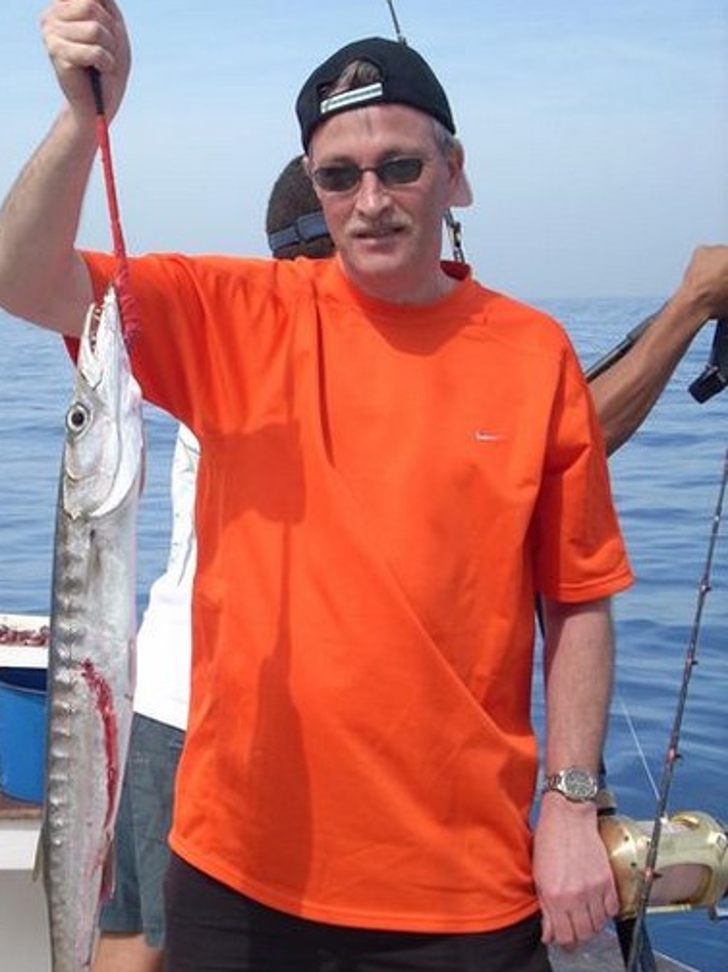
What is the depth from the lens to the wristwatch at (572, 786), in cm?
213.0
